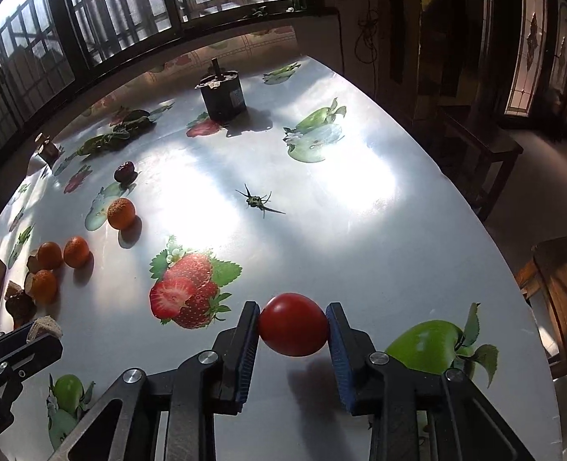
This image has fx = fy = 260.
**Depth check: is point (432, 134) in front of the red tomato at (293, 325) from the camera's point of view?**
no

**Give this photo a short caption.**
Gripper at a fruit-patterned table

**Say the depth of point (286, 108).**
323 mm

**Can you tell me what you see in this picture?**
Your black gripper is reaching over a shiny table printed with fruit, with a round red item between its fingers, several small round items on the left, and a small black container further back.

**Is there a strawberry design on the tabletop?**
Yes, there is.

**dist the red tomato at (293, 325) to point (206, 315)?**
77 mm

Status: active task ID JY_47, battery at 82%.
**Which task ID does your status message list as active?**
The active task ID is JY_47.

